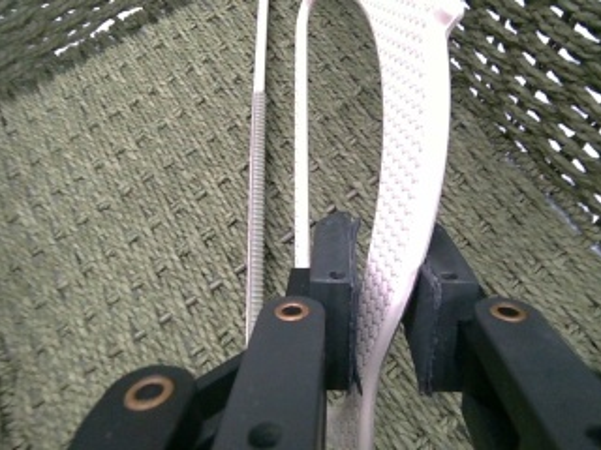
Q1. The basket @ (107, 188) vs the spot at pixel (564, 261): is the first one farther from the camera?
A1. yes

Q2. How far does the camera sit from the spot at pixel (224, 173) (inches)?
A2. 8.3 inches

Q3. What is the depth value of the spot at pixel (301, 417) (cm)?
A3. 5.0 centimetres

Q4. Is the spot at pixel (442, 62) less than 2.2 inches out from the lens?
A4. no

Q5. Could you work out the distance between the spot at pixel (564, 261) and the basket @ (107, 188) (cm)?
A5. 22.2 centimetres

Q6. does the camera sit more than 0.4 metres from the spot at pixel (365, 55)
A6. no

